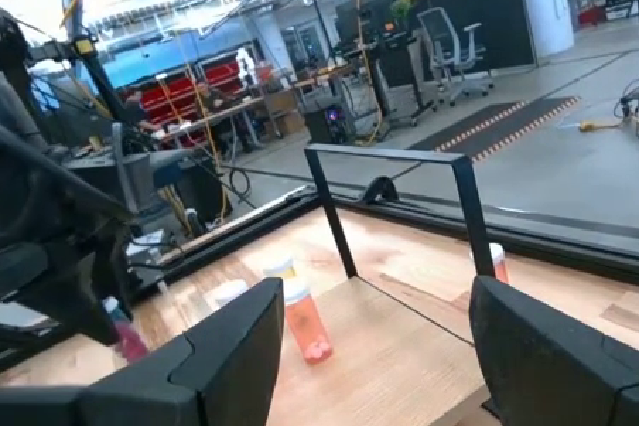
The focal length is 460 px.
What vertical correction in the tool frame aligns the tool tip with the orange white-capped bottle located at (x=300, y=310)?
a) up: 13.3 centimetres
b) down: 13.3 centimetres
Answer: b)
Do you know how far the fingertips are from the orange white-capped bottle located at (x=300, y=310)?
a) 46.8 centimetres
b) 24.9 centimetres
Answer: b)
